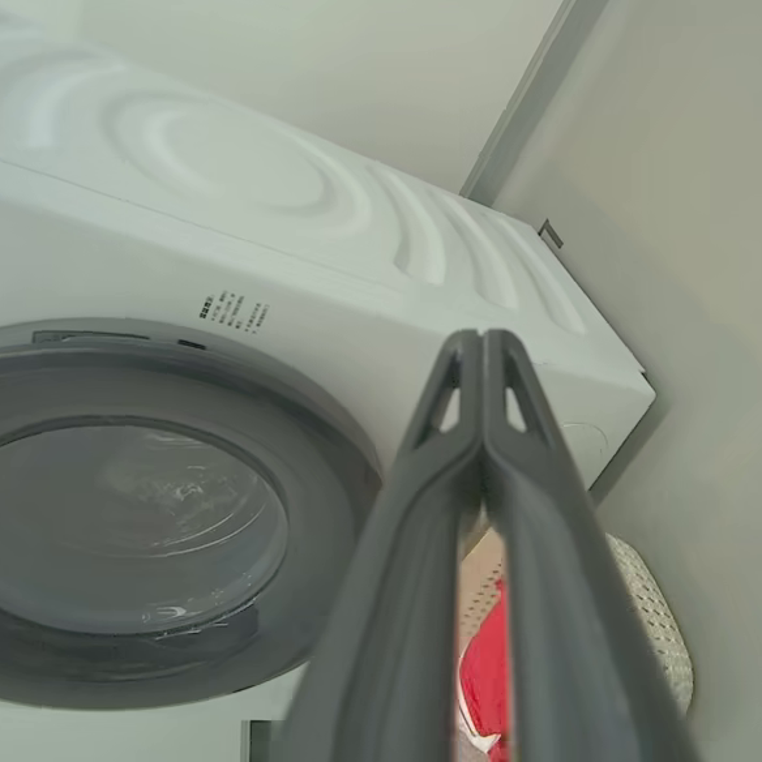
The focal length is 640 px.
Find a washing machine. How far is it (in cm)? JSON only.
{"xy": [45, 309], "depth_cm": 46.7}
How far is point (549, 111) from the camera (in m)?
1.14
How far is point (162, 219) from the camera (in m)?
0.49
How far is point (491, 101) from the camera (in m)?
1.07
